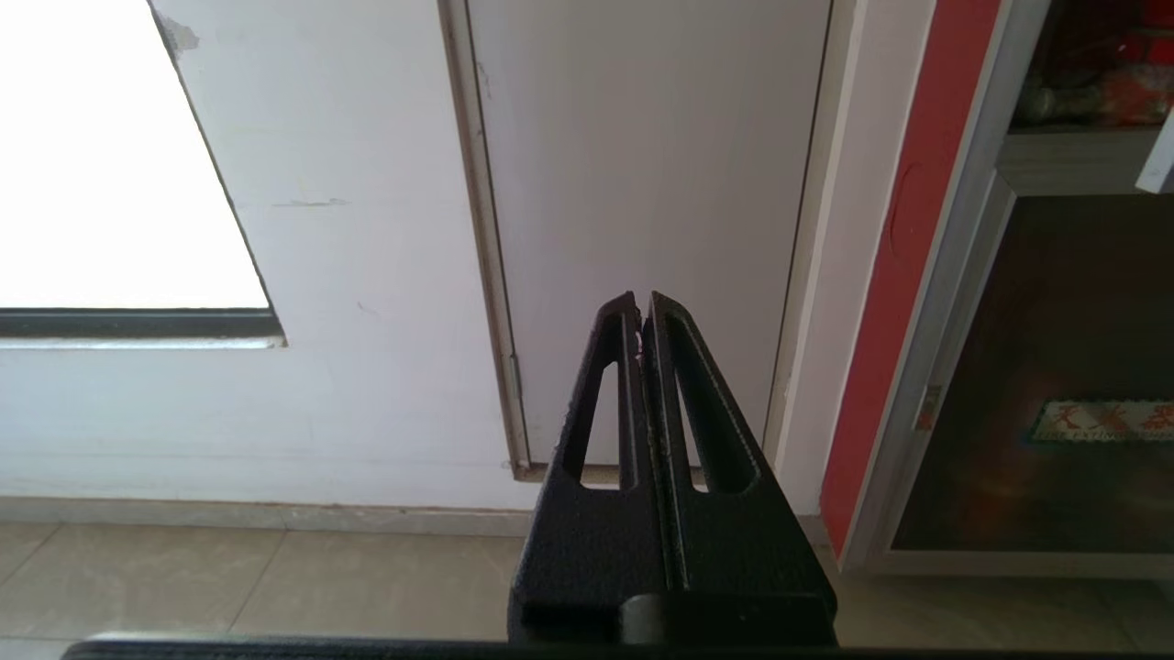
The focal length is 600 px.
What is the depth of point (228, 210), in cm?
112.5
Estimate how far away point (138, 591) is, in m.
1.416
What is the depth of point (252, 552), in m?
1.455
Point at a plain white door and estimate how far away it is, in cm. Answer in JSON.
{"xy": [642, 184], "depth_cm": 98.0}
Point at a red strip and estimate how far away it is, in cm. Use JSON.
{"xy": [903, 257], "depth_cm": 86.8}
